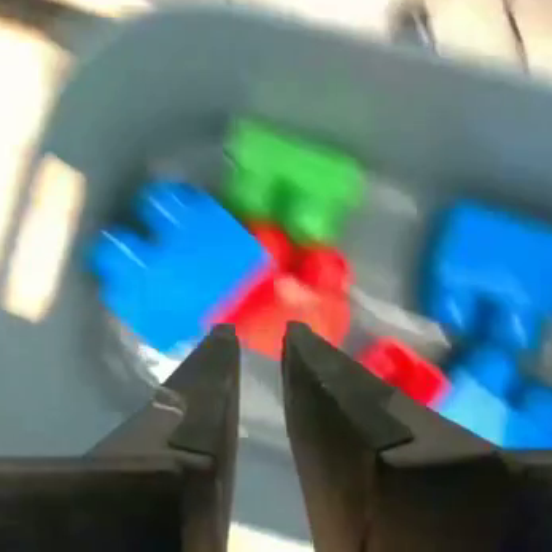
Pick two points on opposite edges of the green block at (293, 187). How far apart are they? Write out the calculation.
Real span ~ 6.0 cm
Edges: (234, 166), (350, 208)
Span in pixels = sqrt((350 - 234)**2 + (208 - 166)**2) = 123 px
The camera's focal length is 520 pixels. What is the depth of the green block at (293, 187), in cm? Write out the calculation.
Depth = focal length * real span / span in pixels = 520 * 6.0 / 123 = 25.4 cm
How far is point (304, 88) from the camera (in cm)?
19.9
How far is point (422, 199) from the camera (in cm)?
26.8
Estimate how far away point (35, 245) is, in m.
0.29
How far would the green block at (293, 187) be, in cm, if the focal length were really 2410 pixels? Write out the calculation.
Depth = focal length * real span / span in pixels = 2410 * 6.0 / 123 = 117.6 cm
